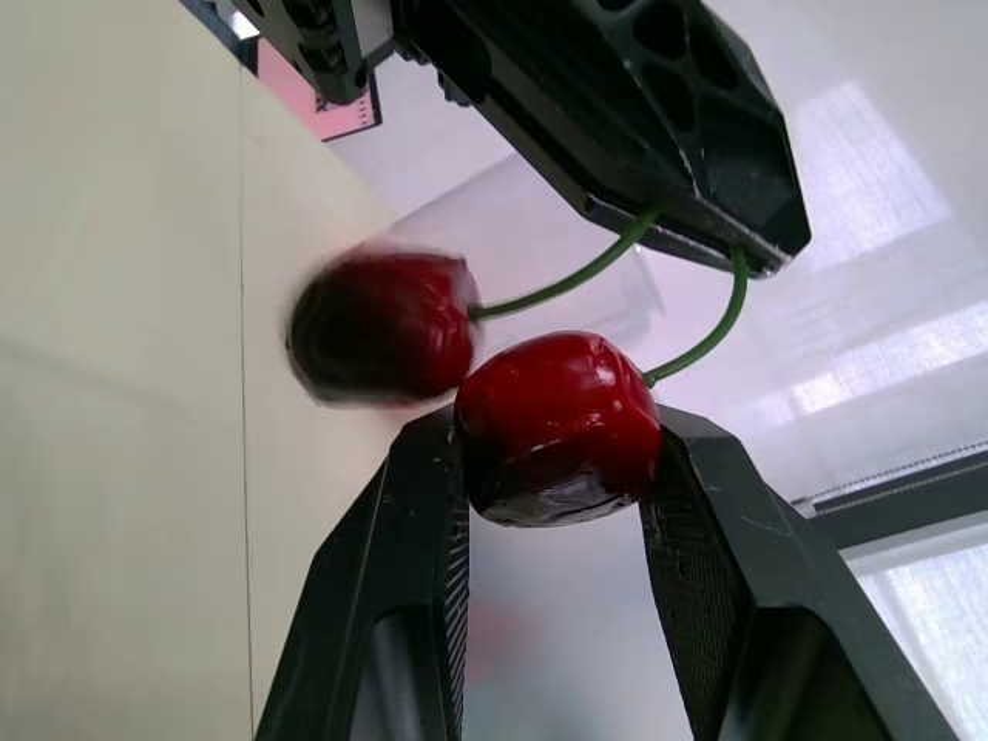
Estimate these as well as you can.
[INFO] the cherry at pixel 558,420 width across: 28 mm
[INFO] depth at the cherry at pixel 558,420: 74 mm
